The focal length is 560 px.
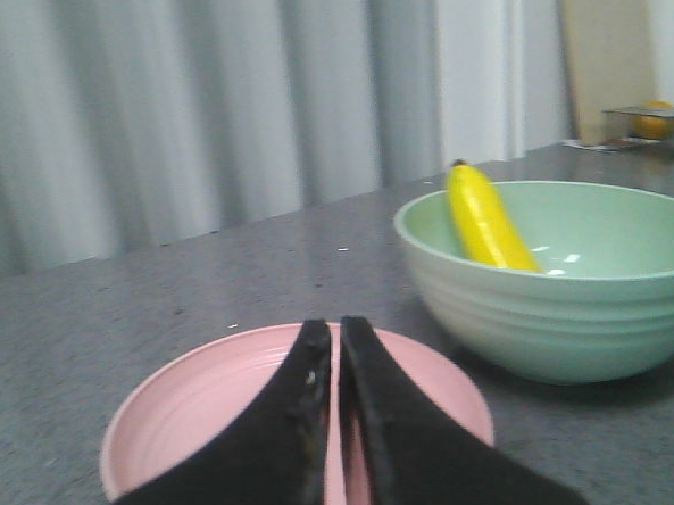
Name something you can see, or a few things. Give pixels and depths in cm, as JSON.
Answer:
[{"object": "pink plate", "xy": [194, 408], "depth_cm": 35.0}]

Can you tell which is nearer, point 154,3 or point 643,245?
point 643,245

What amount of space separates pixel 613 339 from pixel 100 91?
0.57m

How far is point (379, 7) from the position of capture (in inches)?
30.82

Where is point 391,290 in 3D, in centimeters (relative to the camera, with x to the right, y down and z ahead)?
(5.0, 3.5, 51.2)

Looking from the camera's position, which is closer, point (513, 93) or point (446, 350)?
point (446, 350)

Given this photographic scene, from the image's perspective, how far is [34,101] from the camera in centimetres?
59.6

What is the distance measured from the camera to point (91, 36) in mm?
610

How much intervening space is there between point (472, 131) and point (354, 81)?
0.826 ft

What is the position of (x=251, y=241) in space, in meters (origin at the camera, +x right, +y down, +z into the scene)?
(-0.099, -0.013, 0.652)

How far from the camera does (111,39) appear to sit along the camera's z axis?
24.49 inches

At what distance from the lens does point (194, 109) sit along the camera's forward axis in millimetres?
674

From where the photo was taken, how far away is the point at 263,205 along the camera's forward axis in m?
0.77

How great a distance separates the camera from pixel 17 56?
578 mm

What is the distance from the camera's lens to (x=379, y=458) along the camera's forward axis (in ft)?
0.21

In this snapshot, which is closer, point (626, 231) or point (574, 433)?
point (574, 433)

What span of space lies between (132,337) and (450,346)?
9.82 inches

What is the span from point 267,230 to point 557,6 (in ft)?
2.17
